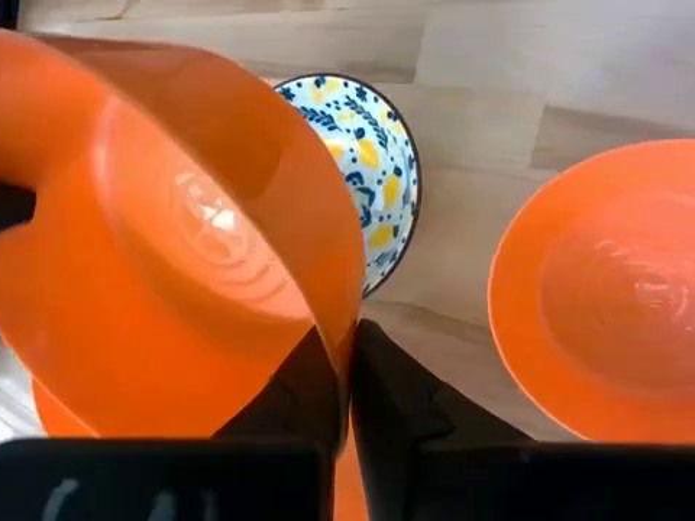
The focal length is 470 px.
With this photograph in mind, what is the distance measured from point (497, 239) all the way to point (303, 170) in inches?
7.59

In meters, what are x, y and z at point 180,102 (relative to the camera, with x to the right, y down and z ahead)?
(-0.028, -0.027, 0.076)

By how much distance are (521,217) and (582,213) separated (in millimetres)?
33

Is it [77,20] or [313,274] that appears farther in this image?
[77,20]

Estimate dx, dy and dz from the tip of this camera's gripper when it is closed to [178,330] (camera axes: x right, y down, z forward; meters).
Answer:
(-0.055, 0.003, 0.038)

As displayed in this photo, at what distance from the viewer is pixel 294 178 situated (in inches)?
3.46

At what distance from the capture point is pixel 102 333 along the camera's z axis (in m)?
0.144

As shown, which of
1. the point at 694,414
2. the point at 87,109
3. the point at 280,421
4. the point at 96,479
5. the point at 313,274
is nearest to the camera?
the point at 96,479

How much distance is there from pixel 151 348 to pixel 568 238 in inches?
7.44

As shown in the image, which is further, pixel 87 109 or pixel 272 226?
pixel 87 109

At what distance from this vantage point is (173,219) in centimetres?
14.0

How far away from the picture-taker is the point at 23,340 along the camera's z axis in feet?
0.437

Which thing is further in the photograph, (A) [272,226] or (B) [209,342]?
(B) [209,342]

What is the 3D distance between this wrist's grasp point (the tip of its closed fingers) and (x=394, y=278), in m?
0.180

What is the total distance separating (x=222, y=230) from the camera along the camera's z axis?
135mm

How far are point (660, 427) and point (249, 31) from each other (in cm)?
34.0

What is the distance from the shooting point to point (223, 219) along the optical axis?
0.437 feet

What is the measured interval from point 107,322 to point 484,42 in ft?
0.795

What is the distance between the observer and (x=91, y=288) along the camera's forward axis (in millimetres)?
145

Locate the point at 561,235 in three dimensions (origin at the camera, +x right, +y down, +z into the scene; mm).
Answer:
(97, -12, 223)

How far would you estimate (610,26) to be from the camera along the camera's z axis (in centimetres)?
24.2

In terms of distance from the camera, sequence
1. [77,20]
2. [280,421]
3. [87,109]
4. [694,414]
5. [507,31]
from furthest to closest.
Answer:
1. [77,20]
2. [507,31]
3. [694,414]
4. [87,109]
5. [280,421]

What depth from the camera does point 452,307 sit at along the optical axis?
27.1 centimetres

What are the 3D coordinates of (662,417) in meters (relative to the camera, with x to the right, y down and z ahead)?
(0.128, 0.064, 0.202)

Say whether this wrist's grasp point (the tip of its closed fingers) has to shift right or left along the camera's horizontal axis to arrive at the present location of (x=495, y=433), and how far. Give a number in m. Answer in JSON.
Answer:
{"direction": "right", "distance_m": 0.019}

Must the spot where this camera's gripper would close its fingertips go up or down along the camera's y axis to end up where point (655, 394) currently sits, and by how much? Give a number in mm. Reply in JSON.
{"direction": "down", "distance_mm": 38}

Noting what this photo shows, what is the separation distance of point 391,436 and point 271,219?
1.51 inches
